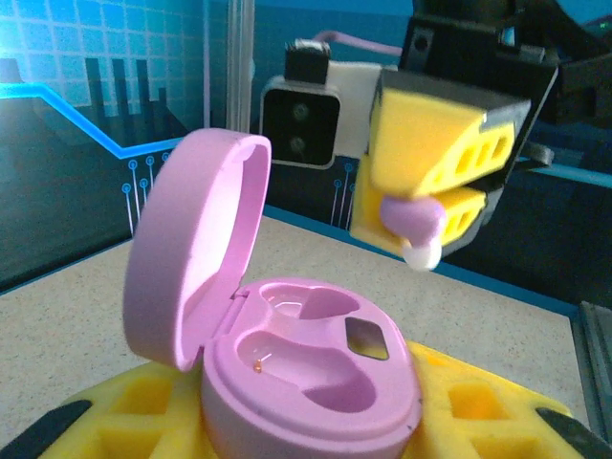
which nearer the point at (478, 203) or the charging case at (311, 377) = charging case at (311, 377)
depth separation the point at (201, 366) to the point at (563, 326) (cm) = 48.7
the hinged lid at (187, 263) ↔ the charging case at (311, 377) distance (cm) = 3.1
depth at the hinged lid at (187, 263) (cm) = 5.0
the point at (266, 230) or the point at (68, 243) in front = point at (68, 243)
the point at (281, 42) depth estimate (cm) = 73.2
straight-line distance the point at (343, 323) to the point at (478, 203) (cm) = 10.2
